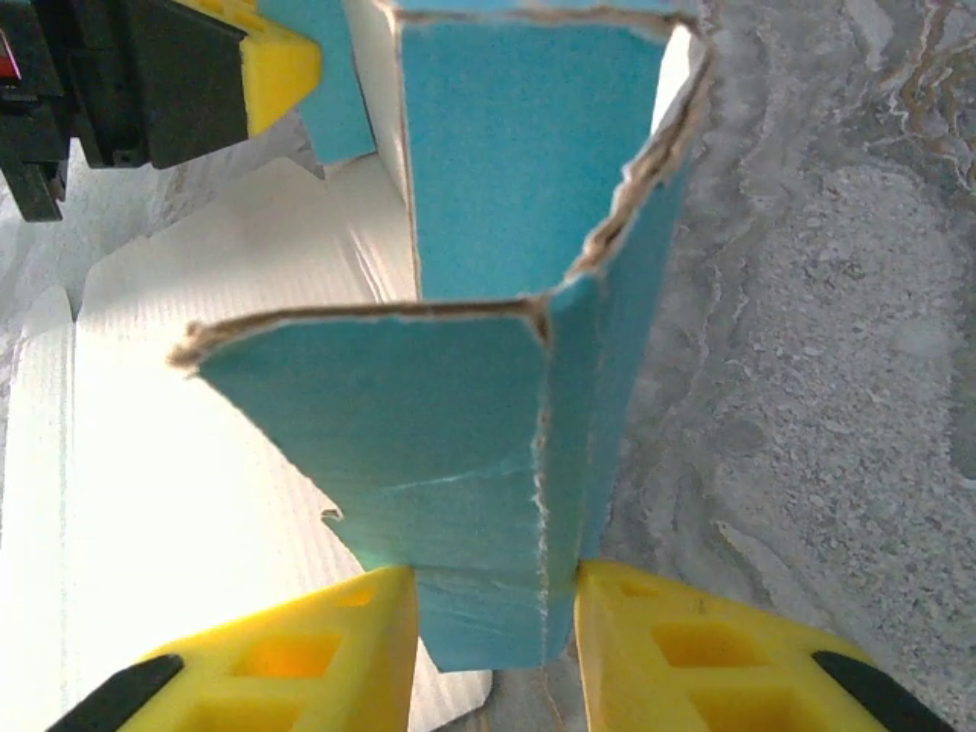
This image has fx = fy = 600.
Right now, the thin cardboard at [455, 418] is 4.5 centimetres from the gripper tips.
